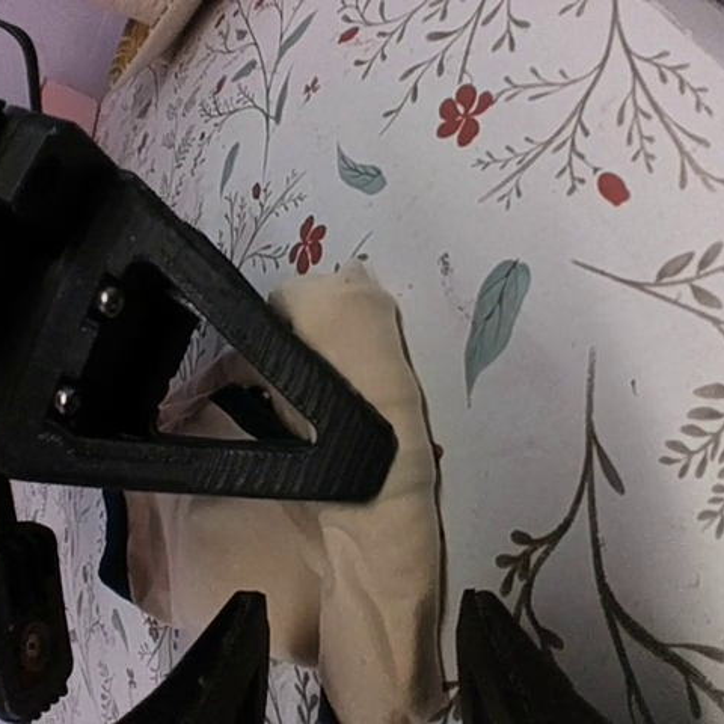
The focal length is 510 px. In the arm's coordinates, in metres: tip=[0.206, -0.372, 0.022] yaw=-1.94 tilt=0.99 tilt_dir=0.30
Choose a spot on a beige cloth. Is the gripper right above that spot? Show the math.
Beige cloth: pixel (347, 573)
Where the gripper would land: (382, 610)
Gap right in the picture ≈ -0.007 m
Gap up in the picture ≈ 0.008 m
Picture right, in the arm's axes = (cos(yaw), sin(yaw)) = (cos(-1.94), sin(-1.94)) = (-0.361, -0.933)
Picture up, in the arm's axes = (-sin(yaw), cos(yaw)) = (0.933, -0.361)
Move = gap right · picture right + gap up · picture up = -0.007 · (-0.361, -0.933) + 0.008 · (0.933, -0.361) = (0.010, 0.004) m
Goal = tip + move = (0.206, -0.372) + (0.010, 0.004) = (0.216, -0.368) m
Length of the move = √(0.010² + 0.004²) = 0.011 m
Lined up (within 0.02 m)? 0.011 < 0.02, so yes
